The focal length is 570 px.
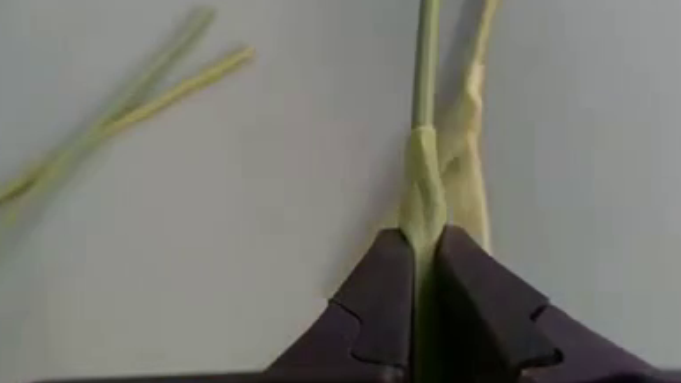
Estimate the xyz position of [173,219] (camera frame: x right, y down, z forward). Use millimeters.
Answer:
(-67, 11, 239)

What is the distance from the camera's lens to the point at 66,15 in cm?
25.6

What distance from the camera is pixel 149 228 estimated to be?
24.1cm

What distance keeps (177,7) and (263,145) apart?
73 mm

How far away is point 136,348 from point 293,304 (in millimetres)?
67

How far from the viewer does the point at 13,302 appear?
25.0 cm

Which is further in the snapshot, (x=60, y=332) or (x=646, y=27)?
(x=60, y=332)

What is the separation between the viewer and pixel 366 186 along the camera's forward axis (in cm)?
22.5

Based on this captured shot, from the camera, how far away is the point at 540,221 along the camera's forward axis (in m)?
0.211

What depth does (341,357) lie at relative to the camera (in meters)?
0.062

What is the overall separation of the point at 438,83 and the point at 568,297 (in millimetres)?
94

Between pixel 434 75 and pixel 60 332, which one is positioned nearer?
pixel 434 75

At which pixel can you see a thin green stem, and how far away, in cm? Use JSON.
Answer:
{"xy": [433, 34], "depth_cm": 22.4}

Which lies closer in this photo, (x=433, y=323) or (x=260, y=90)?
(x=433, y=323)

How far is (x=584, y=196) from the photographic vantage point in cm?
20.9

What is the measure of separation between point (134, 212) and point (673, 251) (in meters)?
0.210

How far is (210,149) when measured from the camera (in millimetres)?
238

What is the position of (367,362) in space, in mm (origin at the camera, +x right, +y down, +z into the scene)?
(3, 18, 61)
